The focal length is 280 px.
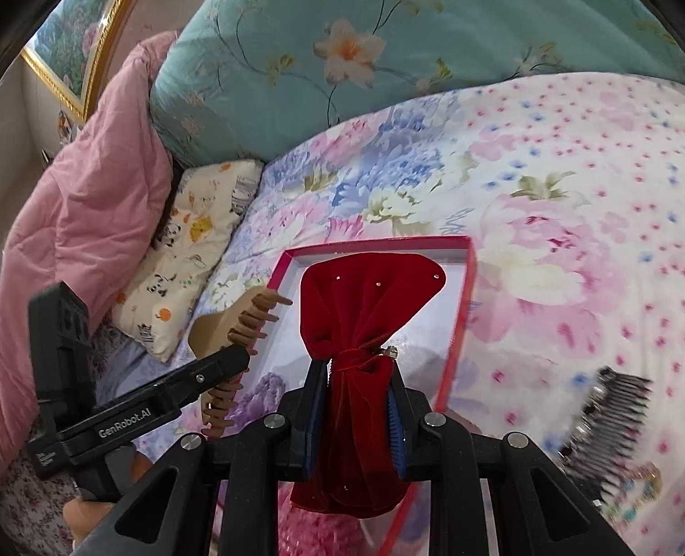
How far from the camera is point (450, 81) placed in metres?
0.278

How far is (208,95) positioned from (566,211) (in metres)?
0.567

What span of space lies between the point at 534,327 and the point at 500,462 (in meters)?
0.129

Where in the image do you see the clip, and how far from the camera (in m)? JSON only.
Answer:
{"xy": [227, 320], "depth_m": 0.184}

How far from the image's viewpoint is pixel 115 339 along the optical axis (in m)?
0.472

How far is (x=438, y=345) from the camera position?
0.615 feet

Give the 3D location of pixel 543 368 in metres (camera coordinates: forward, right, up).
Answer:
(0.135, 0.126, -0.055)

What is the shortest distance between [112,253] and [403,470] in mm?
587

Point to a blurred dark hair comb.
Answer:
(613, 414)

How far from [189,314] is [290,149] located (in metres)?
0.357

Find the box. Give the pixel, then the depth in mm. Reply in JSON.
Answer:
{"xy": [463, 301], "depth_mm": 173}

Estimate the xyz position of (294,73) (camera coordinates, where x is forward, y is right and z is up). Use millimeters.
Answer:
(335, -74, 310)

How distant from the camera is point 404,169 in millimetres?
314

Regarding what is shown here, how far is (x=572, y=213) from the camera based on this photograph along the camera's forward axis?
175 millimetres

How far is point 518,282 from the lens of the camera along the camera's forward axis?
0.175 m

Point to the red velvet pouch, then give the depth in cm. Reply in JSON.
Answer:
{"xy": [360, 328], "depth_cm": 12.7}

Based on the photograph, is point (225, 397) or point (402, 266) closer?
point (402, 266)

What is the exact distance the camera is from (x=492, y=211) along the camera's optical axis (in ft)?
0.718

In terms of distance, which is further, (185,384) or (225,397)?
(225,397)

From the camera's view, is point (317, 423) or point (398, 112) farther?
point (398, 112)

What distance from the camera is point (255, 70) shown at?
33.7cm

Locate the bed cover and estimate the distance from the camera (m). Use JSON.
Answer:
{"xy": [571, 210], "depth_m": 0.176}
